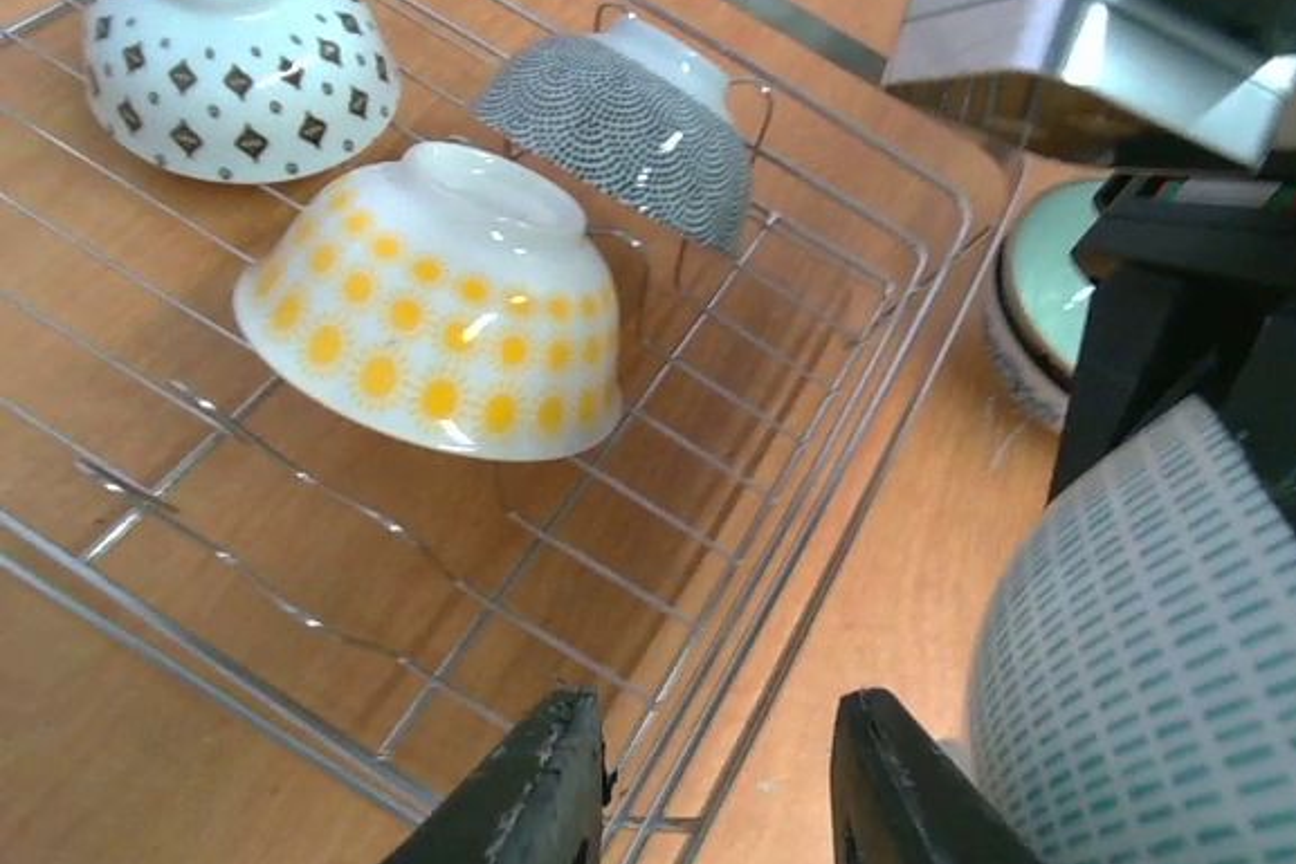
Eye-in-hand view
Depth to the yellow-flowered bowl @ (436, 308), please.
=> Estimated at 0.228 m.
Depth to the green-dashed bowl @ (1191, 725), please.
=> Estimated at 0.076 m.
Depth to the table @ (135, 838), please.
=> Estimated at 0.255 m.
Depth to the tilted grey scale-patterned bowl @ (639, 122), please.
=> Estimated at 0.288 m.
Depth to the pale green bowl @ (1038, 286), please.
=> Estimated at 0.370 m.
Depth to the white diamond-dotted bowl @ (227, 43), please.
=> Estimated at 0.313 m.
